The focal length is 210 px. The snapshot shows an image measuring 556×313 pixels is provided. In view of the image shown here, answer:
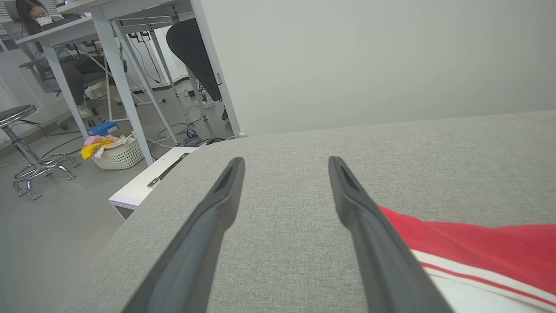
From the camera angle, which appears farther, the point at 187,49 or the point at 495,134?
the point at 187,49

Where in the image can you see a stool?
[22, 148]

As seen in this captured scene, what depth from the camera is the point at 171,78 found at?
8.566 ft

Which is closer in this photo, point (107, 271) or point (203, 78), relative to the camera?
point (107, 271)

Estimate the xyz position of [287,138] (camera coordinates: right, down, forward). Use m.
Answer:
(0.021, -0.022, 0.439)

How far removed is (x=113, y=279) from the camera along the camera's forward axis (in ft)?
0.804

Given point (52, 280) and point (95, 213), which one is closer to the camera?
point (52, 280)

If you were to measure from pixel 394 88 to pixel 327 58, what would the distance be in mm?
208

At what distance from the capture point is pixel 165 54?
255.1cm

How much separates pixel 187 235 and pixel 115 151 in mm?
1406

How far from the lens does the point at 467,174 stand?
0.846 ft

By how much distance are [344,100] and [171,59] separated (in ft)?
8.832

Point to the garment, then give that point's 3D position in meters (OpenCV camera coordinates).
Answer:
[477, 244], at (0.178, 0.086, 0.180)

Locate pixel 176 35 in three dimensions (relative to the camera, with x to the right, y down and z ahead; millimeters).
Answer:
(-551, -611, 1135)

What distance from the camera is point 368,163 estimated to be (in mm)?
314

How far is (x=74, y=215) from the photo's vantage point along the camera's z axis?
1.004m

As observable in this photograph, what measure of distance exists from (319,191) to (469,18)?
569mm

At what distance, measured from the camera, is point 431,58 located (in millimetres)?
537

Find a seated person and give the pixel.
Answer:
(36,28)

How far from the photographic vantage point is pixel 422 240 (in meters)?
0.197
